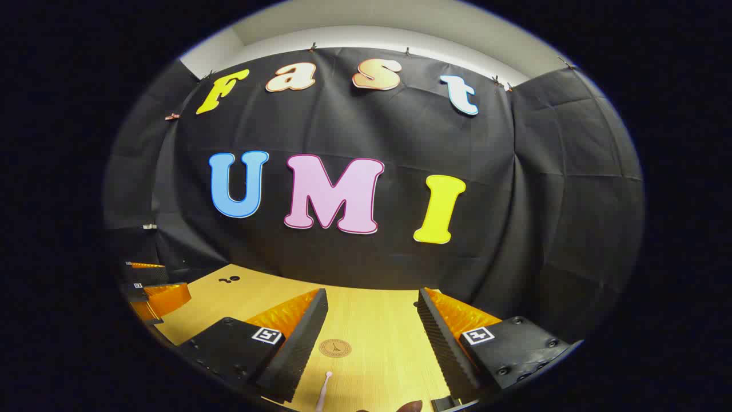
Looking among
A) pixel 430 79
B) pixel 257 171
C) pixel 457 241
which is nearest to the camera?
pixel 430 79

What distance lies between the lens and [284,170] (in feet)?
1.911

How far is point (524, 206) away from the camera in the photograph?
21.11 inches

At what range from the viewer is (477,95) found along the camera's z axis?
18.66 inches

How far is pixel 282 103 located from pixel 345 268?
0.744 m

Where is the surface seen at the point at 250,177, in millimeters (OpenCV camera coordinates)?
(-447, -146, 593)

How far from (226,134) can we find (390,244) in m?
0.845

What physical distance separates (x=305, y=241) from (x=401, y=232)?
0.363m

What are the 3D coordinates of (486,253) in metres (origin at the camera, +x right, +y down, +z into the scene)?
(0.526, 0.210, 0.664)

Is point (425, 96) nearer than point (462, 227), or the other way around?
point (425, 96)

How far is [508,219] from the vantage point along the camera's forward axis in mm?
603

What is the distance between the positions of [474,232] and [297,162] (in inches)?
29.21

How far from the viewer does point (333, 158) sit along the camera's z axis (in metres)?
0.577

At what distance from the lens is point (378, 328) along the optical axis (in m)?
0.340

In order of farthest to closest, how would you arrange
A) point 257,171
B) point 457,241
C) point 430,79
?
point 457,241 → point 257,171 → point 430,79

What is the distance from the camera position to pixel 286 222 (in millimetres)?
644

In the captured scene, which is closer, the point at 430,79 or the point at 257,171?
the point at 430,79

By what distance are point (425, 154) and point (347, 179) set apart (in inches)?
11.01

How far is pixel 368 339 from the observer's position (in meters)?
0.289

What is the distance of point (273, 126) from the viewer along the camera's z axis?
52.7 cm

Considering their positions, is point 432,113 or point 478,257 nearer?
point 432,113

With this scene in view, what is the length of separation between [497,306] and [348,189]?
3.018 feet

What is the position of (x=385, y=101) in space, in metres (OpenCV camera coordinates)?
(0.058, -0.400, 0.493)
